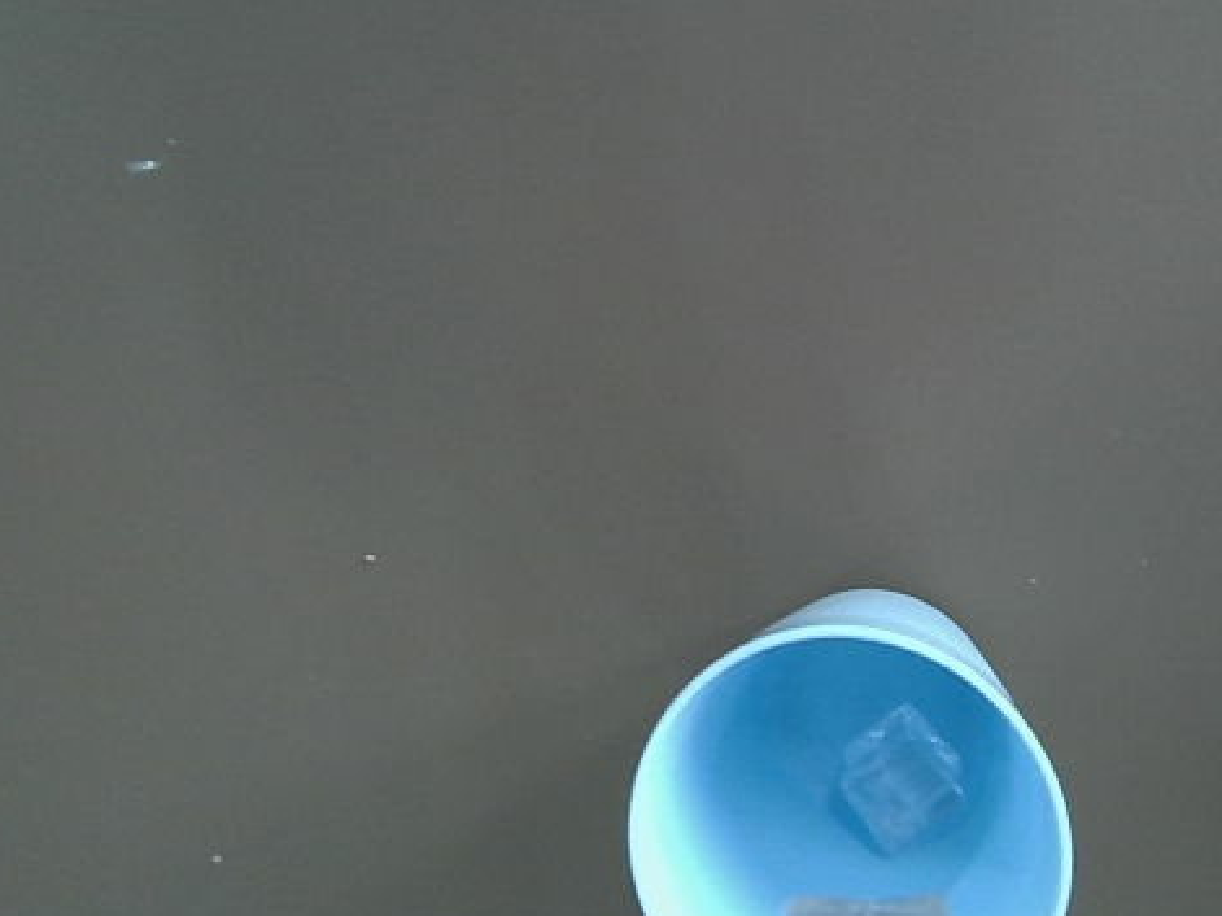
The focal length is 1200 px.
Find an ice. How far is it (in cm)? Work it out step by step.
Location: (901, 777)
Edges: (869, 729), (933, 826)
Span in pixels = √((933 - 869)² + (826 - 729)²) = 116 px
Physical span ≈ 2.6 cm
Distance from the camera = focal length × physical span / span in pixels = 1200 × 2.6 / 116 = 26.9 cm
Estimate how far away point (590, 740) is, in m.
0.30
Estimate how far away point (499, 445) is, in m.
0.30
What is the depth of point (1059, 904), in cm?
20.1
